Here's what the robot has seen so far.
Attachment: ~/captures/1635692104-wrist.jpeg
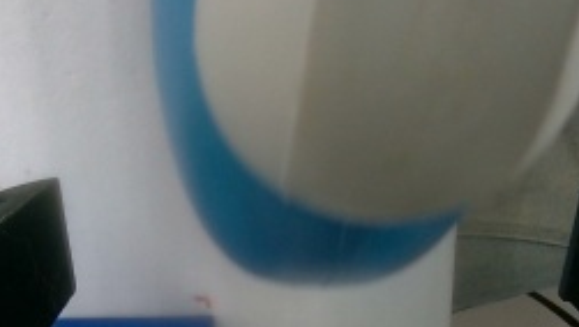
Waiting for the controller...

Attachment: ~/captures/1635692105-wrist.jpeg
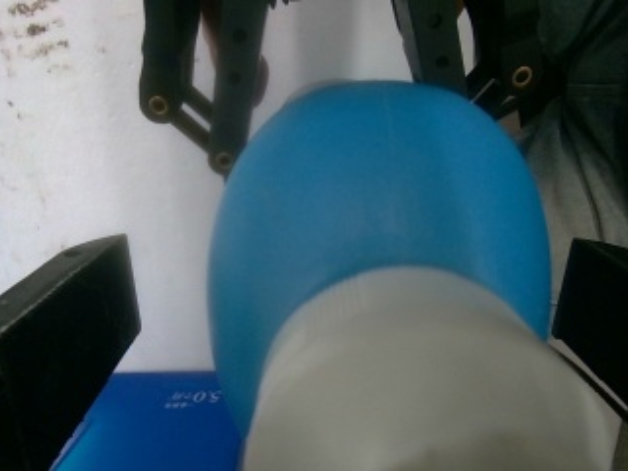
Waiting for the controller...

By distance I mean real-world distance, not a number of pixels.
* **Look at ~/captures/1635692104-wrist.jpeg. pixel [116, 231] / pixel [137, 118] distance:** 6.7 cm.
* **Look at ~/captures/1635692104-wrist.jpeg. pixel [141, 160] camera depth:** 26.6 cm.
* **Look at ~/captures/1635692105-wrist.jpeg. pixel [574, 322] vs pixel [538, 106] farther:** Pixel [538, 106].
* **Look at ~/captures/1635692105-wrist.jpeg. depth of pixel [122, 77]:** 23.8 cm.
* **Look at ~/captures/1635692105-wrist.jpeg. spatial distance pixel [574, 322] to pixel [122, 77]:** 24.5 cm.
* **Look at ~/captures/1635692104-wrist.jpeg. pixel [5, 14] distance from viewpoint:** 24.4 cm.
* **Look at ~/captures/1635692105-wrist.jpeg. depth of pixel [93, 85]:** 23.9 cm.
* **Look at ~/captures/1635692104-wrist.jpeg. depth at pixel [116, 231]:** 27.7 cm.
